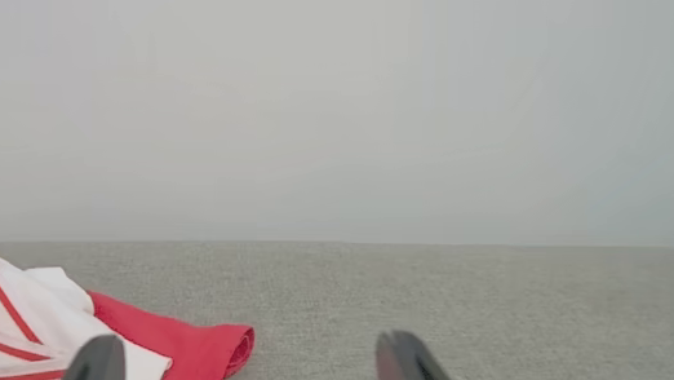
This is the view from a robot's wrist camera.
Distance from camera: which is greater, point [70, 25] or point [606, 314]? Point [70, 25], I'd say.
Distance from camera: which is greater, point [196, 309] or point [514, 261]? Point [514, 261], I'd say.
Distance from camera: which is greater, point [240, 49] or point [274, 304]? Point [240, 49], I'd say.
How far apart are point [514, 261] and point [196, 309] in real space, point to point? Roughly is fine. Somewhere around 222 millimeters.
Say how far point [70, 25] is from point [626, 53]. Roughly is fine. Around 505 millimeters.
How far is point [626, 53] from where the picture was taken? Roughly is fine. About 637 millimeters.
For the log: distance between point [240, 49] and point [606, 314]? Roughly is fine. roughly 359 millimeters
